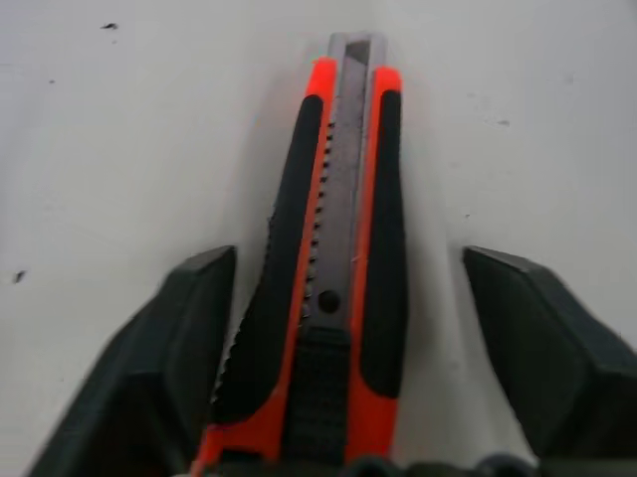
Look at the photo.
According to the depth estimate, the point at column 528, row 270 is 0.077 m from the camera.
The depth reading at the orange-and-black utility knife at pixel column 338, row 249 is 0.091 m.
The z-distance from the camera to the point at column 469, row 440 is 0.085 m.
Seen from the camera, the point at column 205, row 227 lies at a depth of 0.107 m.
